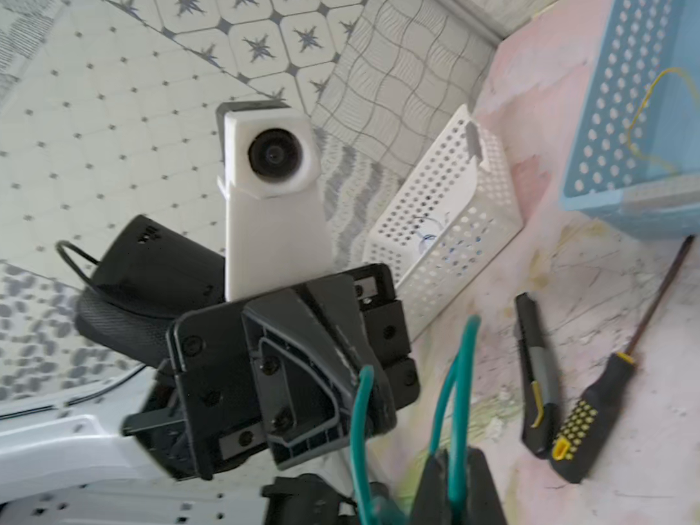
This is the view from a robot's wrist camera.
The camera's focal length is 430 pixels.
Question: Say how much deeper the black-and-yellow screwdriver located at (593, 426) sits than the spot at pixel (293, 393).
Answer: 9.1 centimeters

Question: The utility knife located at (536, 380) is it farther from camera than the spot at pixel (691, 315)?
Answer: yes

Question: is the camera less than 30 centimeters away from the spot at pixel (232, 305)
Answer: yes

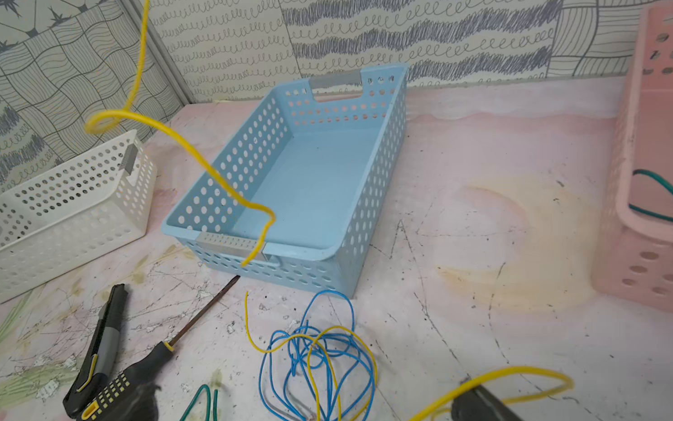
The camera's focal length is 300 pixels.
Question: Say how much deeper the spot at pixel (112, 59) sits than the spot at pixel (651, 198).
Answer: 37.3 centimeters

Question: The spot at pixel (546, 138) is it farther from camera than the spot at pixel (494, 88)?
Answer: no

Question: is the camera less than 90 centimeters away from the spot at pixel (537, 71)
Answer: yes

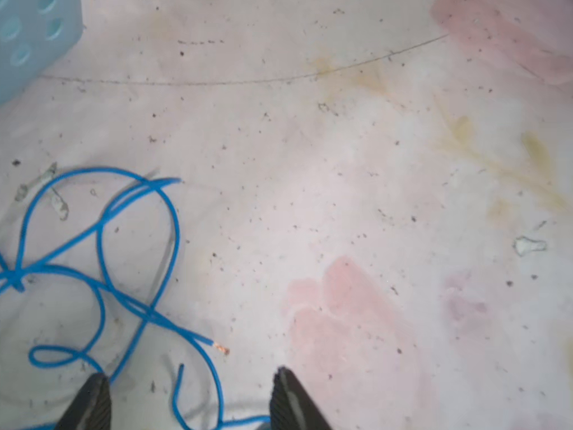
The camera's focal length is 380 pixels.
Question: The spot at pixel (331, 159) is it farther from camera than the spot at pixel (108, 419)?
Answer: yes

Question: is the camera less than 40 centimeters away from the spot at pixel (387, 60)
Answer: yes

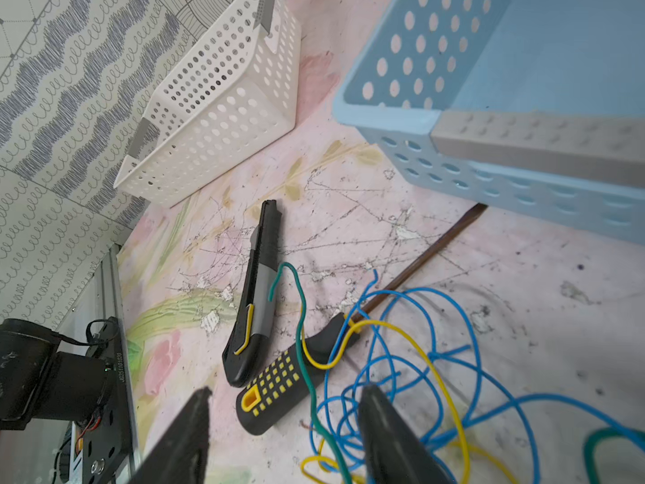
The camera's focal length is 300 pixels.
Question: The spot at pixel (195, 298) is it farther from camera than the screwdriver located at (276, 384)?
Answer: yes

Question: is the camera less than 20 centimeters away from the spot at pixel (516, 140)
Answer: yes

